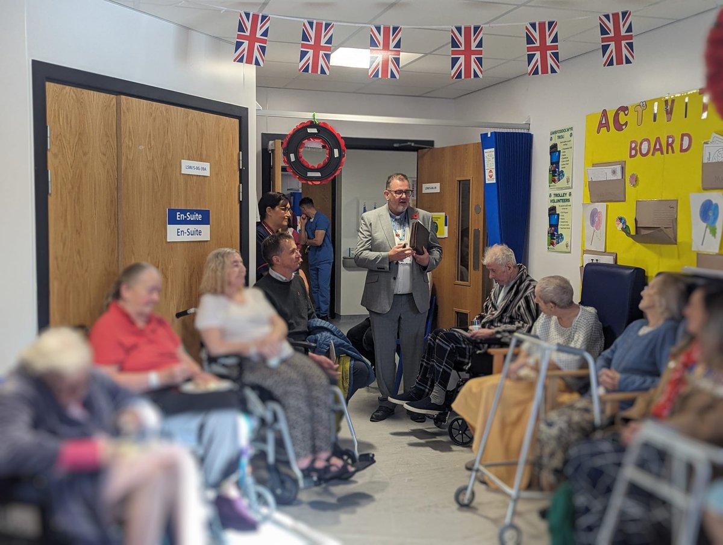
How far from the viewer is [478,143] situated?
5938mm

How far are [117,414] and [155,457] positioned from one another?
1.16 ft

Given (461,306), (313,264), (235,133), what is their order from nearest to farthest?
1. (235,133)
2. (461,306)
3. (313,264)

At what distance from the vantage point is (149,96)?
4086 mm

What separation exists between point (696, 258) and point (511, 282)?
1111mm

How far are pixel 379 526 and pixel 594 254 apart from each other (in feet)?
9.21

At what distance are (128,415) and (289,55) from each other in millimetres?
3917

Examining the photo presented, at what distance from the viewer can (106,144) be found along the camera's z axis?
3.85 meters

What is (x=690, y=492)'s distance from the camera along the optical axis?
2246 millimetres

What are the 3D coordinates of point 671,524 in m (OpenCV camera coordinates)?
(1.02, 0.83, 2.26)

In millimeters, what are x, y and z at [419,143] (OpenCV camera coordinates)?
(618, -1368, 7293)

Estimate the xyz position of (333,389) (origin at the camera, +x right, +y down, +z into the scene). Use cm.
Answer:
(-14, 57, 333)

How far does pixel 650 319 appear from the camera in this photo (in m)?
3.36

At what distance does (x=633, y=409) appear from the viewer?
2.97m

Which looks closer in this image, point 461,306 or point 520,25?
point 520,25

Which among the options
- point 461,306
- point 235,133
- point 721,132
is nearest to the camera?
point 721,132

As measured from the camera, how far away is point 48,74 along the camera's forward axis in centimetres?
350

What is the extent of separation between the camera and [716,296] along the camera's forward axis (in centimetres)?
243

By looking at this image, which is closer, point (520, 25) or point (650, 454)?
point (650, 454)

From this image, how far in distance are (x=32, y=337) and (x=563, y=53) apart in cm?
418

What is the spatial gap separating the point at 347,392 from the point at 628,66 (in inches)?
116

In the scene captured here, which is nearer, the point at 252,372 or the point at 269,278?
the point at 252,372

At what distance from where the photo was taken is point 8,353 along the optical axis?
11.2ft
